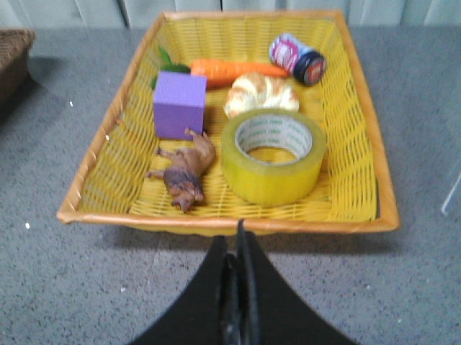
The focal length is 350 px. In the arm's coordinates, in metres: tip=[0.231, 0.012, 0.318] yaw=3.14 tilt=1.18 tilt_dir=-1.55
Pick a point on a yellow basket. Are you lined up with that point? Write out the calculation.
Yellow basket: at (101, 176)
Spot straight below the gripper: below the picture
Offset right in the picture: about -0.141 m
Offset up in the picture: about 0.191 m
Picture right, in the arm's axes = (cos(yaw), sin(yaw)) = (cos(3.14), sin(3.14)) = (-1.000, 0.002)
Picture up, in the arm's axes = (-sin(yaw), cos(yaw)) = (-0.002, -1.000)
Move = offset right * picture right + offset up * picture up = -0.141 * (-1.000, 0.002) + 0.191 * (-0.002, -1.000) = (0.141, -0.191) m
Goal = tip + move = (0.231, 0.012) + (0.141, -0.191) = (0.372, -0.179) m
Length of the move = sqrt(0.141^2 + (-0.191)^2) = 0.237 m
Lined up (within 0.02 m)? 0.237 >= 0.02, so no
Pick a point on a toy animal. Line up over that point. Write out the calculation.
Toy animal: at (186, 173)
Spot straight below the gripper: below the picture
Offset right in the picture: about -0.057 m
Offset up in the picture: about 0.200 m
Picture right, in the arm's axes = (cos(yaw), sin(yaw)) = (cos(3.14), sin(3.14)) = (-1.000, 0.002)
Picture up, in the arm's axes = (-sin(yaw), cos(yaw)) = (-0.002, -1.000)
Move = offset right * picture right + offset up * picture up = -0.057 * (-1.000, 0.002) + 0.200 * (-0.002, -1.000) = (0.057, -0.200) m
Goal = tip + move = (0.231, 0.012) + (0.057, -0.200) = (0.288, -0.188) m
Length of the move = sqrt(0.057^2 + (-0.200)^2) = 0.208 m
Lined up already (within 0.02 m)? 0.208 >= 0.02, so no
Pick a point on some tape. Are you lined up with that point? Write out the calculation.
Tape: at (272, 157)
Spot straight below the gripper: below the picture
Offset right in the picture: about 0.038 m
Offset up in the picture: about 0.255 m
Picture right, in the arm's axes = (cos(yaw), sin(yaw)) = (cos(3.14), sin(3.14)) = (-1.000, 0.002)
Picture up, in the arm's axes = (-sin(yaw), cos(yaw)) = (-0.002, -1.000)
Move = offset right * picture right + offset up * picture up = 0.038 * (-1.000, 0.002) + 0.255 * (-0.002, -1.000) = (-0.039, -0.255) m
Goal = tip + move = (0.231, 0.012) + (-0.039, -0.255) = (0.192, -0.243) m
Length of the move = sqrt((-0.039)^2 + (-0.255)^2) = 0.258 m
Lined up (within 0.02 m)? 0.258 >= 0.02, so no
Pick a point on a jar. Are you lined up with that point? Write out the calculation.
Jar: at (297, 60)
Spot straight below the gripper: below the picture
Offset right in the picture: about 0.085 m
Offset up in the picture: about 0.393 m
Picture right, in the arm's axes = (cos(yaw), sin(yaw)) = (cos(3.14), sin(3.14)) = (-1.000, 0.002)
Picture up, in the arm's axes = (-sin(yaw), cos(yaw)) = (-0.002, -1.000)
Move = offset right * picture right + offset up * picture up = 0.085 * (-1.000, 0.002) + 0.393 * (-0.002, -1.000) = (-0.086, -0.393) m
Goal = tip + move = (0.231, 0.012) + (-0.086, -0.393) = (0.145, -0.381) m
Length of the move = sqrt((-0.086)^2 + (-0.393)^2) = 0.402 m
Lined up (within 0.02 m)? 0.402 >= 0.02, so no
